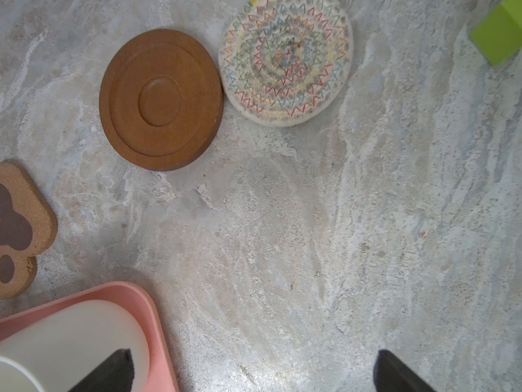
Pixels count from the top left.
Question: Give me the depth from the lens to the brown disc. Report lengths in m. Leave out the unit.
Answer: 0.215

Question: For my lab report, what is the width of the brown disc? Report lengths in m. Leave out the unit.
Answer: 0.108

